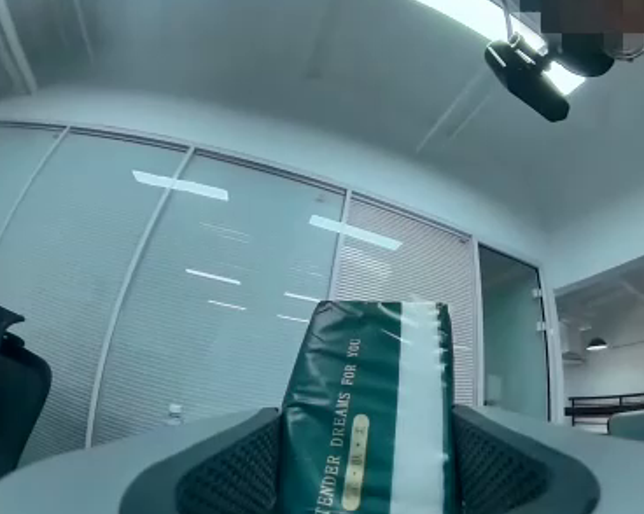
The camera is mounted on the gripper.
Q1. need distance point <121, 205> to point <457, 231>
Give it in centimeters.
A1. 234

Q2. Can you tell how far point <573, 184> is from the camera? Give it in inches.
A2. 79

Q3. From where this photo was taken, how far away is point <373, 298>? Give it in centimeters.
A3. 154

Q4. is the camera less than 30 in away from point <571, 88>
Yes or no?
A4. No.

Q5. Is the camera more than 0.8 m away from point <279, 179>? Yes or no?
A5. Yes.

